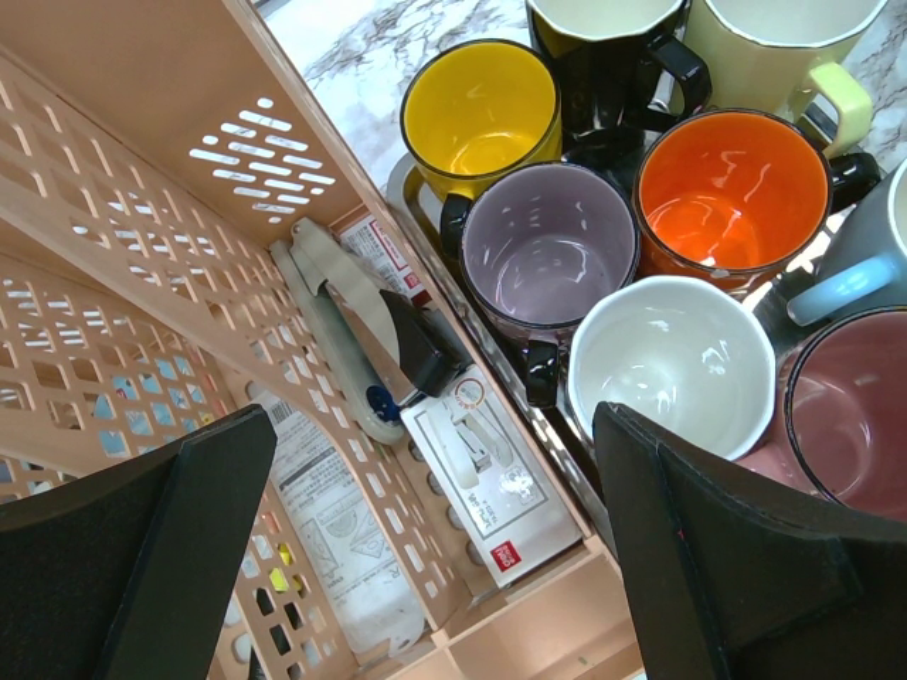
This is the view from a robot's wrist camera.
The axial distance from the jaws to the purple cup near (549, 244) is 192 millimetres.
To be in line with the purple cup near (549, 244), the fingertips should slide 66 millimetres to the right.
